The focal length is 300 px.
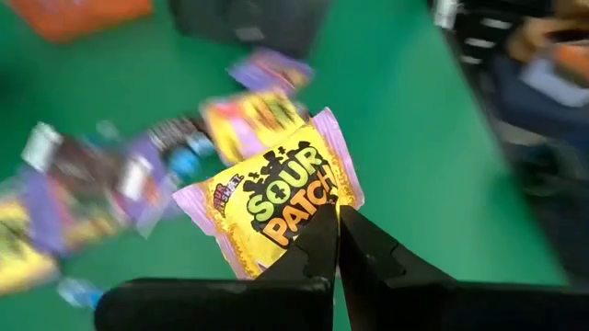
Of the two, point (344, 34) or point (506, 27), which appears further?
point (506, 27)

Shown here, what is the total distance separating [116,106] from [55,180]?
9.7cm

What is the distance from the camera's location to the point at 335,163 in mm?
114

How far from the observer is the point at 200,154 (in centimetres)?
26.4

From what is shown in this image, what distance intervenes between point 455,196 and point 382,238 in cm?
26.2

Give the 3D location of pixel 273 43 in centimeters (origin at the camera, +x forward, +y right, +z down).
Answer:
(36.3, -2.9, -15.2)

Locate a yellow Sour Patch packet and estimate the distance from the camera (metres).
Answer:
(275, 199), 0.107 metres

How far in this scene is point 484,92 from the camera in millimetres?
409

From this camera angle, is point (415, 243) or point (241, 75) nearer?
point (415, 243)

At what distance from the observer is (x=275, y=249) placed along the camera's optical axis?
10.3cm

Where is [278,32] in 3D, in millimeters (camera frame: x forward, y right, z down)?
(348, -22, -159)

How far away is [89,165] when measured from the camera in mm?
222

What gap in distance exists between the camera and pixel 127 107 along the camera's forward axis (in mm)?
288

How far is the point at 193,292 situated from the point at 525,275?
32.5 centimetres

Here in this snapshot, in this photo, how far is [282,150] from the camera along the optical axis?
0.114 metres

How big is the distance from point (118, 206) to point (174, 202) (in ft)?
0.132

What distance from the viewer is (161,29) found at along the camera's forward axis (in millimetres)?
360

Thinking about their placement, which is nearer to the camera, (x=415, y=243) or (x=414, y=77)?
(x=415, y=243)
